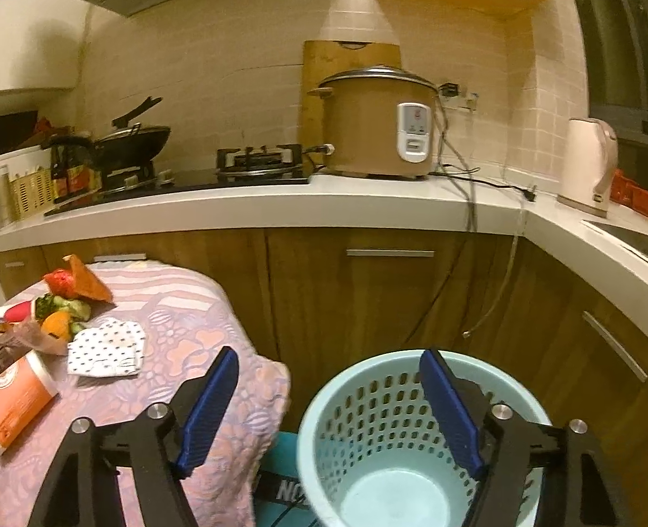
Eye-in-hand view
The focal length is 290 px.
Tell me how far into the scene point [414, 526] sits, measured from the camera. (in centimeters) Roughly 30.0 cm.
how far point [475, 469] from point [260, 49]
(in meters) Around 1.101 m, point to point.
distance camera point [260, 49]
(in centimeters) Approximately 78.4 cm.
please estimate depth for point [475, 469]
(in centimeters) That's 5.4 cm.
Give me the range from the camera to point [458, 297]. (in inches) It's roughly 19.5 in from the lens.
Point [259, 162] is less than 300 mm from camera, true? No.
